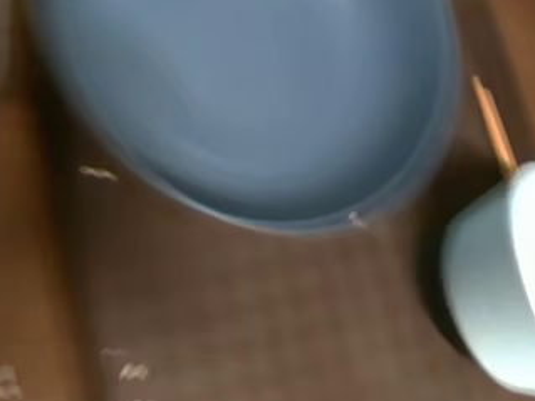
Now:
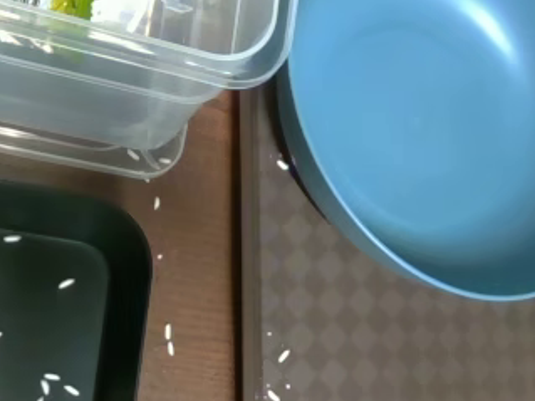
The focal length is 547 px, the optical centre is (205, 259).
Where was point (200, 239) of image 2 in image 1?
[19, 269]
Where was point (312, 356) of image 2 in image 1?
[168, 365]
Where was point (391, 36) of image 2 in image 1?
[197, 17]
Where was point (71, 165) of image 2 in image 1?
out of view
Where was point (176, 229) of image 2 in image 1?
out of view
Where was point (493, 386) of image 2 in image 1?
[373, 352]
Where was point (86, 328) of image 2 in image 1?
out of view
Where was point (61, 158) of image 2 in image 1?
out of view
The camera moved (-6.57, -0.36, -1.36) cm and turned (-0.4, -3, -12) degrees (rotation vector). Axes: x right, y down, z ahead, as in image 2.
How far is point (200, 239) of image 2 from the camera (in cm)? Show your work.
Match in image 1: (19, 269)
Lens distortion: small
Without the rotation = (19, 269) rotated by (0.4, 3, 12) degrees = (53, 230)
Parallax in x = 53 - 200 = -147 px
Pixels from centre = 53 - 205 = -152 px
Depth = (focal length * move right - pixels from centre * move ahead) / parallax = (547 * (-6.57) - (-152) * (-1.36)) / (-147) = (-3593.79 - 206.72) / (-147) = -3800.51 / (-147) = 25.9 cm
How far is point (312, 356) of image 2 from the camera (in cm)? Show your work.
Match in image 1: (168, 365)
Lens distortion: small
Without the rotation = (168, 365) rotated by (0.4, 3, 12) degrees = (176, 354)
Parallax in x = 176 - 312 = -136 px
Pixels from centre = 176 - 205 = -29 px
Depth = (focal length * move right - pixels from centre * move ahead) / parallax = (547 * (-6.57) - (-29) * (-1.36)) / (-136) = (-3593.79 - 39.44) / (-136) = -3633.23 / (-136) = 26.7 cm
